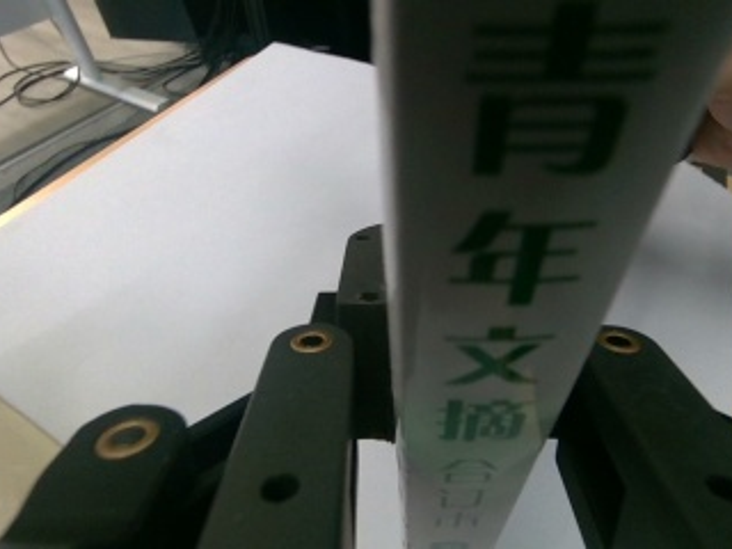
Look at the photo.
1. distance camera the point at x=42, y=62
about 205.5 centimetres
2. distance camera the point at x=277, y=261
about 35.0 centimetres
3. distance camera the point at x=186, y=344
about 31.0 centimetres
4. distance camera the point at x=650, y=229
about 34.6 centimetres
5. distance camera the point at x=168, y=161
about 44.0 centimetres
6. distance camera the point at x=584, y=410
about 6.8 centimetres
